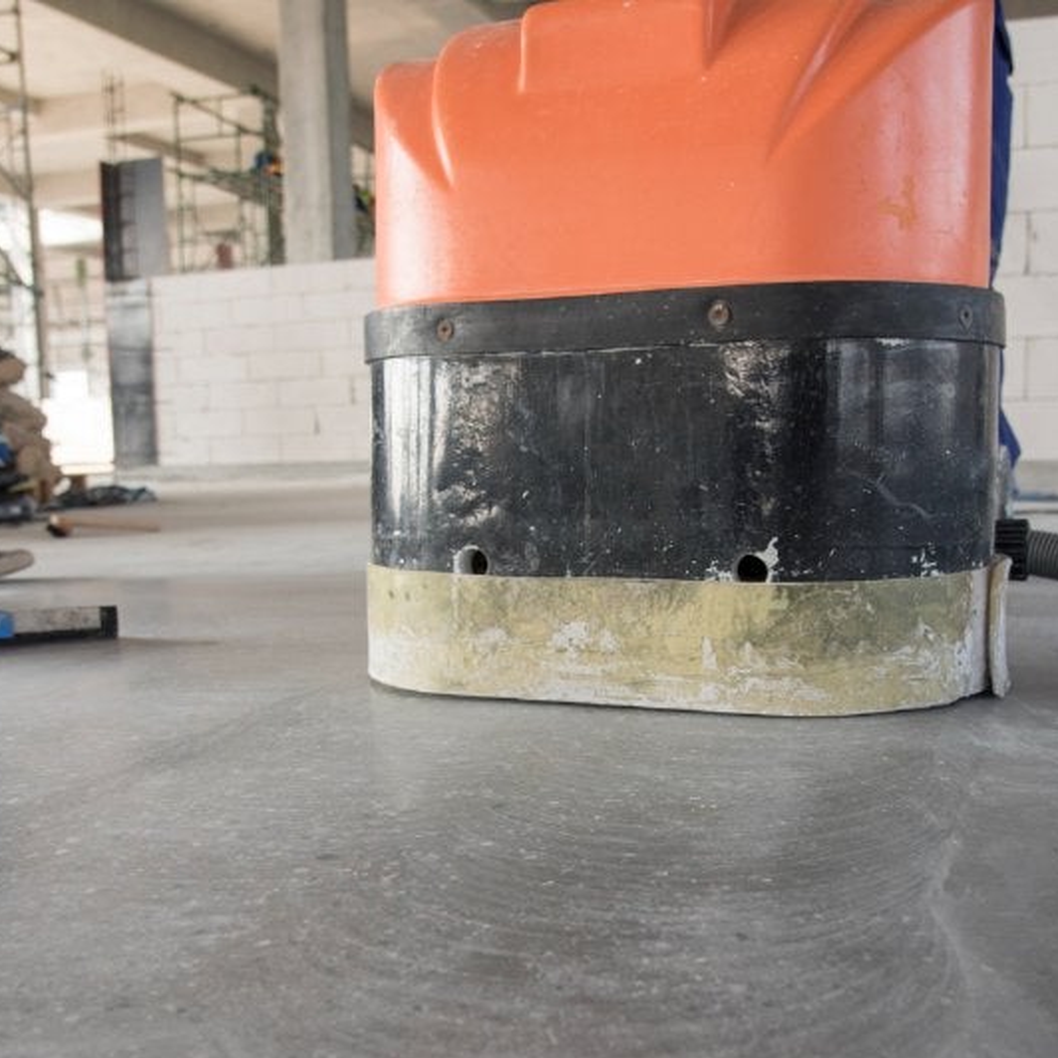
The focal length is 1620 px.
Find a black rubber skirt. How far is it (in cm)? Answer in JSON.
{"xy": [691, 432], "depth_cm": 179.6}
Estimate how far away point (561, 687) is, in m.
1.885
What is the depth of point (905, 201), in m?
1.758
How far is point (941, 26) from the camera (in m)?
1.749
